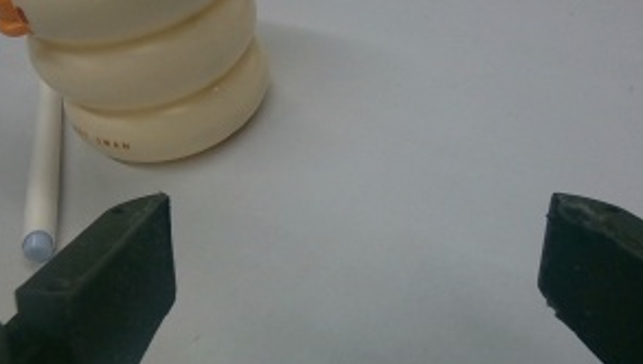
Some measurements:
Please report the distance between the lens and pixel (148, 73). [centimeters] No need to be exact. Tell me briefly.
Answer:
From the viewpoint of this photo, pixel (148, 73) is 19 cm away.
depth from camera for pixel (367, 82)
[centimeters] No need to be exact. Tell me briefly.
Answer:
From the viewpoint of this photo, pixel (367, 82) is 25 cm away.
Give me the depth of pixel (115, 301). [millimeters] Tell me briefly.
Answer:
The range from the camera to pixel (115, 301) is 73 mm.
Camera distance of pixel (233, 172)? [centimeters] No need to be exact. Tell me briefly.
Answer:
Pixel (233, 172) has a depth from the camera of 22 cm.
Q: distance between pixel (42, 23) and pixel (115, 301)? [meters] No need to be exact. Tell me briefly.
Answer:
The estimated distance from pixel (115, 301) to pixel (42, 23) is 0.14 m.
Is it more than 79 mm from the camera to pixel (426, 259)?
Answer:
Yes
